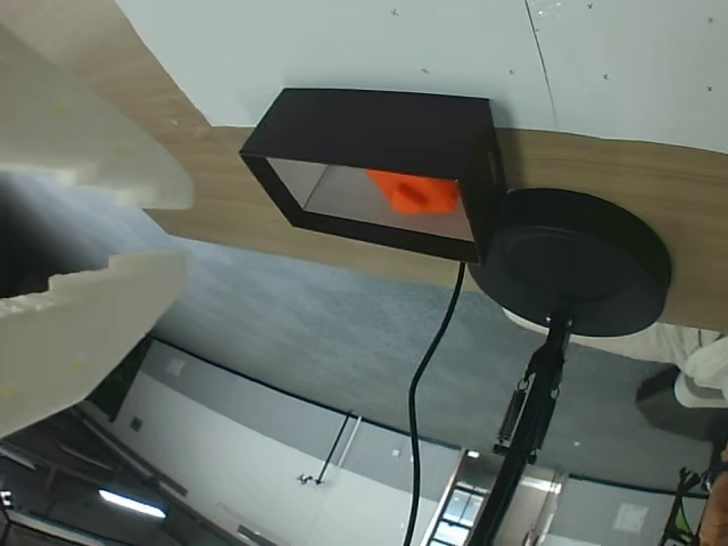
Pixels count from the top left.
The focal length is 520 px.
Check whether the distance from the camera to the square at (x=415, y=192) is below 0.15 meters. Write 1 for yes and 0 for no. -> 0
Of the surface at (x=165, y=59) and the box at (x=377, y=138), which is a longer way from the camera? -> surface at (x=165, y=59)
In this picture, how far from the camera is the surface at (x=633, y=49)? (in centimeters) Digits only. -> 20.2
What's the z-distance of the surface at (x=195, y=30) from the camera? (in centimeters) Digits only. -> 33.3
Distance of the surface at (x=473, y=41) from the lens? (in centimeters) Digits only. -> 24.9
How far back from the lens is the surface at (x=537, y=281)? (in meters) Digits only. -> 0.381
